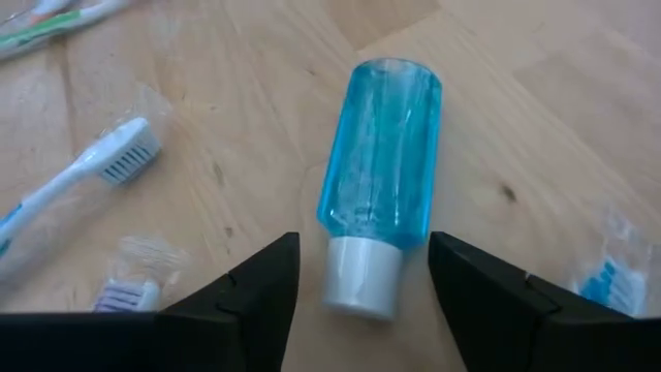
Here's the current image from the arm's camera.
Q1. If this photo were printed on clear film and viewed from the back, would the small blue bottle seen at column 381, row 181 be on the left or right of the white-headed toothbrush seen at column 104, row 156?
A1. Left

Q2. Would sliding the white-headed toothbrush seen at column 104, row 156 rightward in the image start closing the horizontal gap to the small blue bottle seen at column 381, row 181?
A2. Yes

